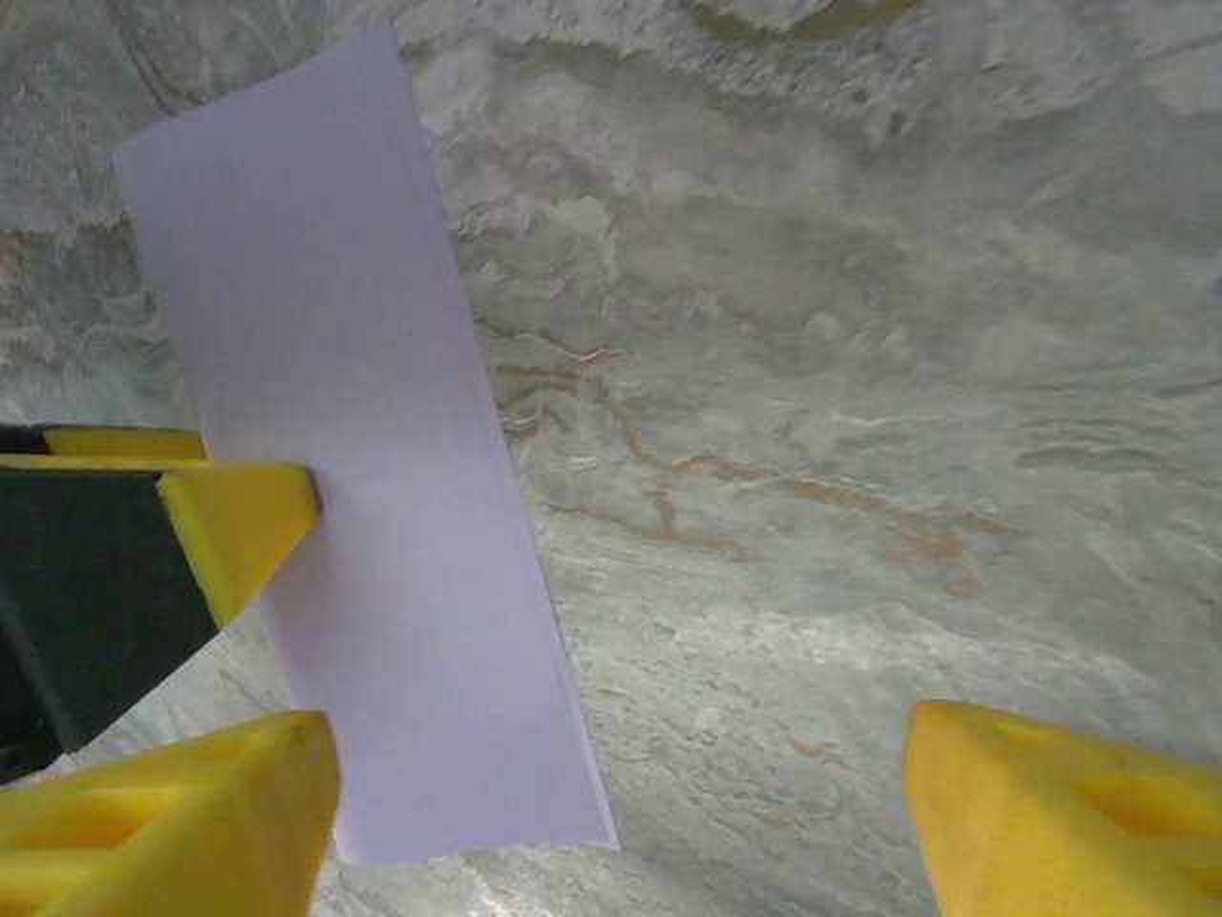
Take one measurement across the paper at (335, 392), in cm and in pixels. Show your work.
Actual size ≈ 22.0 cm
Opposite edges: (251, 88), (463, 850)
Apparent size = √((463 − 251)² + (850 − 88)²) = 791 px
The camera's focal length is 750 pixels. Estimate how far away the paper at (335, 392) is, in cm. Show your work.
Depth = focal length × actual size ÷ apparent size = 750 × 22.0 ÷ 791 = 20.9 cm
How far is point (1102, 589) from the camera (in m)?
0.106
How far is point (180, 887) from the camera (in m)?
0.062
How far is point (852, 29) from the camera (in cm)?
10.7
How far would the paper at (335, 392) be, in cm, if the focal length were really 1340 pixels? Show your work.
Depth = focal length × actual size ÷ apparent size = 1340 × 22.0 ÷ 791 = 37.3 cm
